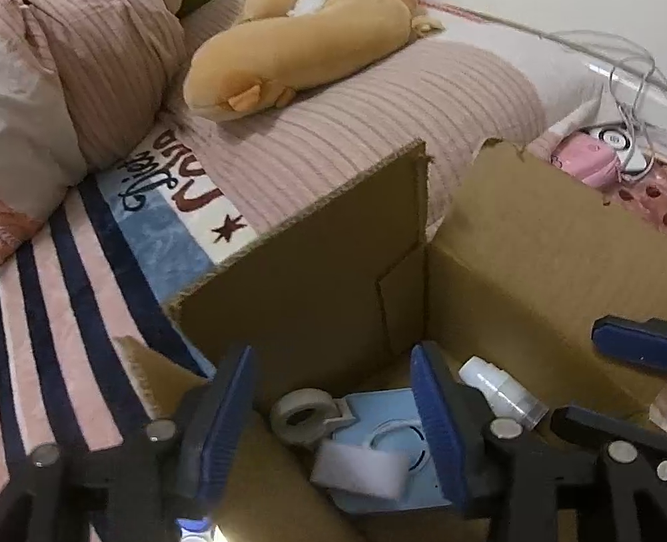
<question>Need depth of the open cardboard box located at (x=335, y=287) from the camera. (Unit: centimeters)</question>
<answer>roughly 19.4 cm</answer>
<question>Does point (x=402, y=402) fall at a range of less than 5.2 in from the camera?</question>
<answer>no</answer>
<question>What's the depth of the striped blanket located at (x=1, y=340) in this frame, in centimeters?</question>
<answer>roughly 36.4 cm</answer>
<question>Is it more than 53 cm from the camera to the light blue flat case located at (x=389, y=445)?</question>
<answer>no</answer>
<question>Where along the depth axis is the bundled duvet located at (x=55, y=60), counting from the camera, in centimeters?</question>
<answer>roughly 35.7 cm</answer>
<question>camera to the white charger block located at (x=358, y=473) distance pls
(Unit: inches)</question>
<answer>roughly 8.4 in</answer>
